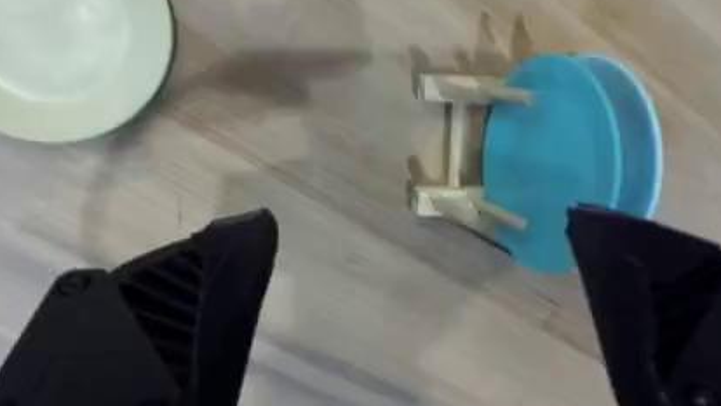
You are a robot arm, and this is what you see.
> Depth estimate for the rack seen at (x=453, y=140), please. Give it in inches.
Somewhere near 14.8 in.
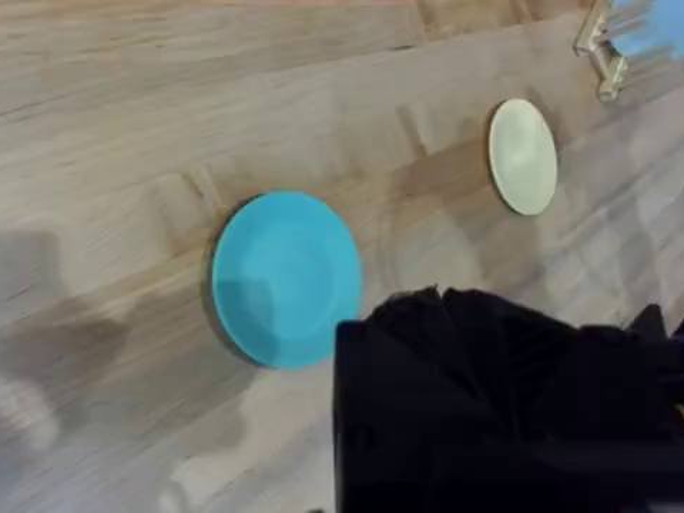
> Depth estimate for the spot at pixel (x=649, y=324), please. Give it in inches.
Somewhere near 26.5 in.
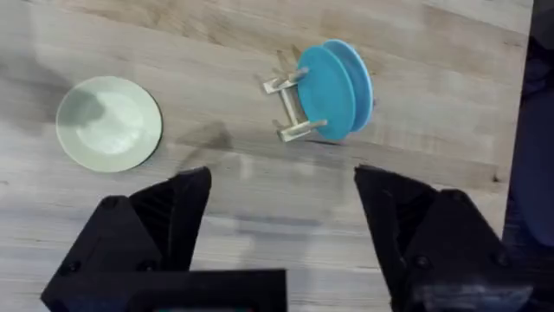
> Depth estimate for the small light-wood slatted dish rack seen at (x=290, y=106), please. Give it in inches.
Somewhere near 16.9 in.
